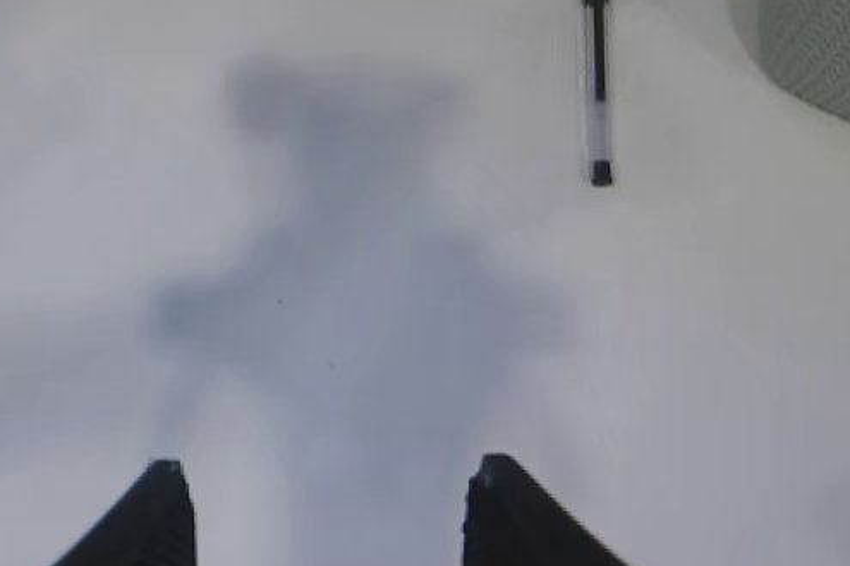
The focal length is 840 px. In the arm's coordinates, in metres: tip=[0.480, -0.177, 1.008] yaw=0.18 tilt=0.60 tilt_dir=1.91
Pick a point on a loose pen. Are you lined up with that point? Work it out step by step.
Loose pen: at (600, 47)
Where the gripper would land if lowered straight down: (374, 457)
Gap right in the image ≈ 0.101 m
Gap up in the image ≈ 0.178 m
Image right, in the arm's axes = (cos(yaw), sin(yaw)) = (cos(0.18), sin(0.18)) = (0.984, 0.179)
Image up, in the arm's axes = (-sin(yaw), cos(yaw)) = (-0.179, 0.984)
Move = gap right × image right + gap up × image up = 0.101 × (0.984, 0.179) + 0.178 × (-0.179, 0.984) = (0.068, 0.193) m
New position = tip + move = (0.480, -0.177) + (0.068, 0.193) = (0.548, 0.016) m
Length of the move = √(0.068² + 0.193²) = 0.205 m
Lined up (within 0.02 m)? 0.205 ≥ 0.02, so no
